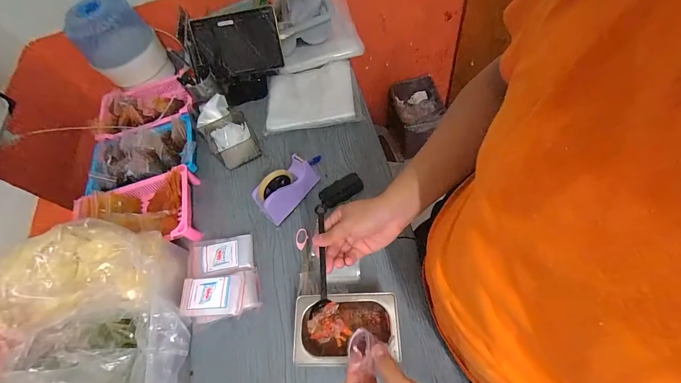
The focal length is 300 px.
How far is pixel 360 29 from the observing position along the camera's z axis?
125.7cm

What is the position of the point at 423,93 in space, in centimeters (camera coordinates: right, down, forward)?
(45.2, -53.2, 163.0)

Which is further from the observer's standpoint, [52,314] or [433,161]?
[52,314]

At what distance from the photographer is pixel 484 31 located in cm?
129.0

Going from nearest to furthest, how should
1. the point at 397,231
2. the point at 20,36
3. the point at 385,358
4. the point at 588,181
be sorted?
the point at 588,181
the point at 385,358
the point at 397,231
the point at 20,36

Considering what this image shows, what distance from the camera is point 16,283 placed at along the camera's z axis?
51.9 centimetres

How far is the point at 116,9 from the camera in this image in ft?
2.897

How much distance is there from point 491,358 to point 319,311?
8.46 inches

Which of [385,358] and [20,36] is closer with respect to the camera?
[385,358]

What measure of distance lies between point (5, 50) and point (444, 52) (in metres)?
1.748

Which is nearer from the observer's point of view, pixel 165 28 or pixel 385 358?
pixel 385 358

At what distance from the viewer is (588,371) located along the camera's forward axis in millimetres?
208

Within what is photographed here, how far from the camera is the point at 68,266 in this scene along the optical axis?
0.554 m

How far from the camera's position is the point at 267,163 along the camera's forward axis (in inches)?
32.23

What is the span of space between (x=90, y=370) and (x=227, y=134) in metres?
0.563

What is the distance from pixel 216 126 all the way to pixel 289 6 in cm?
50.5

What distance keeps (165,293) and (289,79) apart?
2.198 feet

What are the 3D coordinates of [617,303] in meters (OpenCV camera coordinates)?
(0.168, 0.068, 0.182)

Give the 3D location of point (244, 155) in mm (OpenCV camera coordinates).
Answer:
(-256, -95, 804)

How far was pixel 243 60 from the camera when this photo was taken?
3.144ft

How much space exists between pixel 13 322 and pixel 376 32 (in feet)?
4.675

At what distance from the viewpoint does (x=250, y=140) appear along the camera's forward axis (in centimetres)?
78.1

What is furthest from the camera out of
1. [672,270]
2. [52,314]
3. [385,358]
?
[52,314]
